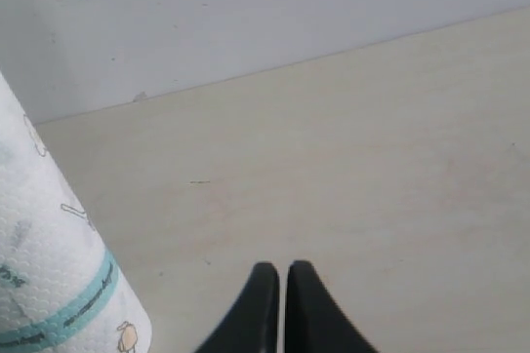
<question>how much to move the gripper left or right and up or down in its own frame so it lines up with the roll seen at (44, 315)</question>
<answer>130 millimetres left; 97 millimetres down</answer>
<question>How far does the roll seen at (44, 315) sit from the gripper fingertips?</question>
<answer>approx. 202 millimetres</answer>
